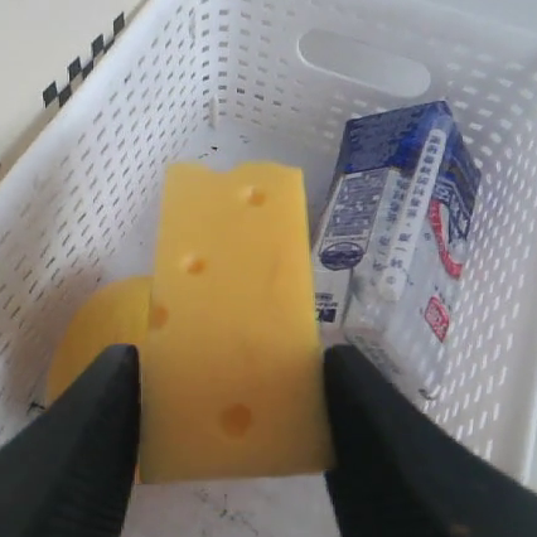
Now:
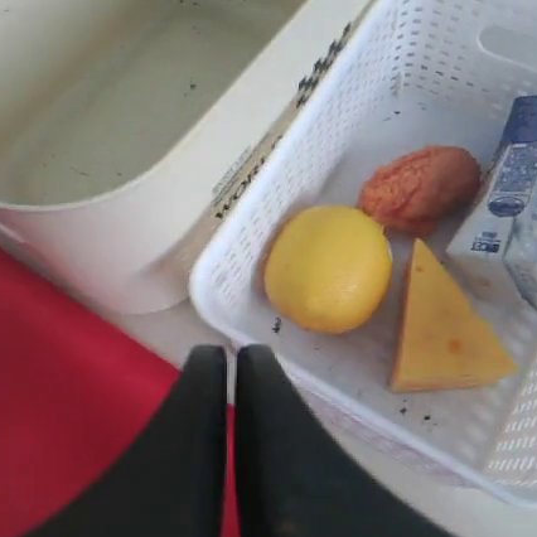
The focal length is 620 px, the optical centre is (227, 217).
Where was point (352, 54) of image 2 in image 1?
[127, 57]
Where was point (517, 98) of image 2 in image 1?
[349, 121]
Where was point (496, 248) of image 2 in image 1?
[331, 316]
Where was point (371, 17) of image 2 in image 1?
[149, 8]
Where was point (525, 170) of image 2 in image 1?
[361, 206]
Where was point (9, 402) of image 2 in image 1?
out of view
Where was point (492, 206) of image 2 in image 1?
[324, 256]
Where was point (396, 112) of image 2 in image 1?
[214, 148]
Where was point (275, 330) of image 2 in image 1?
hidden
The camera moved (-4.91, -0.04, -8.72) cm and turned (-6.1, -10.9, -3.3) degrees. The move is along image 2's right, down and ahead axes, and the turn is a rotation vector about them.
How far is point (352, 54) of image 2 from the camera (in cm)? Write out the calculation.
Same point in image 1: (127, 57)
Lens distortion: small
Corrected for the turn = (127, 57) rotated by (6.1, 10.9, 3.3) degrees = (256, -16)
Disparity in x = 256 − 352 = -96 px
Pixels from centre = 256 − 227 = 29 px
Depth = (focal length × move right − pixels from centre × move ahead) / disparity = (620 × (-4.91) − 29 × (-8.72)) / (-96) = (-3044.2 − (-252.88)) / (-96) = -2791.32 / (-96) = 29.1 cm
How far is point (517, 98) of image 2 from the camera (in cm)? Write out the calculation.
Same point in image 1: (349, 121)
Lens distortion: small
Corrected for the turn = (349, 121) rotated by (6.1, 10.9, 3.3) degrees = (490, 55)
Disparity in y = 55 − 98 = -43 px
Pixels from centre = 55 − 217 = -162 px
Depth = (focal length × move down − pixels from centre × move ahead) / disparity = (620 × (-0.04) − (-162) × (-8.72)) / (-43) = (-24.8 − 1412.64) / (-43) = -1437.44 / (-43) = 33.4 cm
